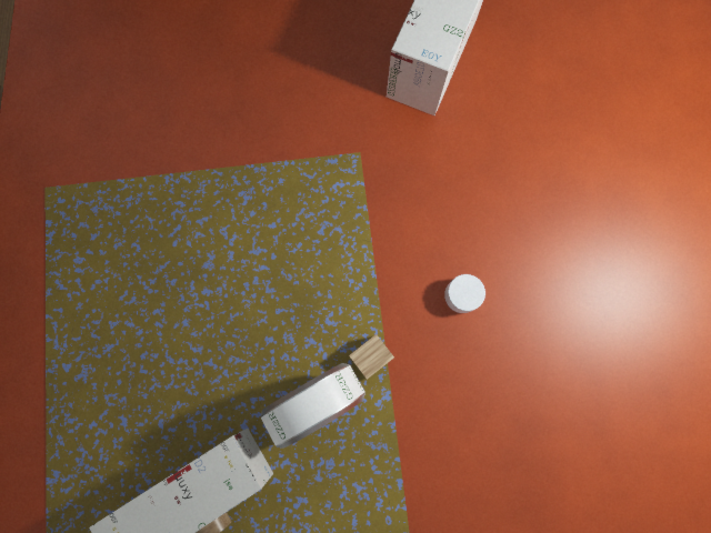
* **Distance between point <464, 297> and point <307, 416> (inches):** 7.2
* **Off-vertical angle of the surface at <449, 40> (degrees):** 90
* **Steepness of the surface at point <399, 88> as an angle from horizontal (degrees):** 90
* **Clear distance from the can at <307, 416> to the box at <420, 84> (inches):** 10.5
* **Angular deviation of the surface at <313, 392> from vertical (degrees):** 78
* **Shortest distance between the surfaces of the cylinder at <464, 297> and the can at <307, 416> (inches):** 4.4
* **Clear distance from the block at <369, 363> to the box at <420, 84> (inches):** 9.2
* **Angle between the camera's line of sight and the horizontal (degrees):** 79
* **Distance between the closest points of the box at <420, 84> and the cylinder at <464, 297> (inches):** 6.7
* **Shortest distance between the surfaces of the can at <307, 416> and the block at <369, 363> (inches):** 0.4
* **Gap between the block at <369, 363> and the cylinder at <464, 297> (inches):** 2.9
